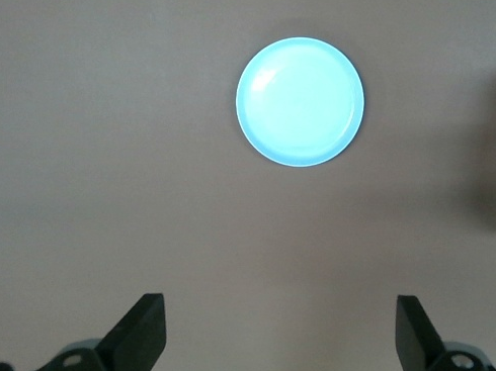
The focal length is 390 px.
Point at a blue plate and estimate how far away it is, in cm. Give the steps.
Location: (300, 99)
Endpoints: (300, 37), (300, 166)
Apparent size = 166 − 37 = 129 px
Real size ≈ 18.5 cm
Depth = focal length × real size ÷ apparent size = 390 × 18.5 ÷ 129 = 55.9 cm
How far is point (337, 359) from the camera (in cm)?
65.8
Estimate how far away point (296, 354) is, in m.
0.66
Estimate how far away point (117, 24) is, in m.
0.57
